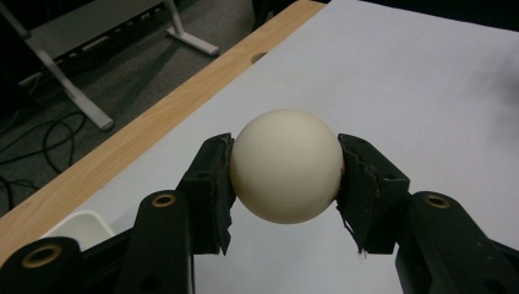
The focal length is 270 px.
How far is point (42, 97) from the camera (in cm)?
156.2
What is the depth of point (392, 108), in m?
0.369
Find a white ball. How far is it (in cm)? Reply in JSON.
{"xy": [285, 167], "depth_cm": 8.4}
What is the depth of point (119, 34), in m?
1.899
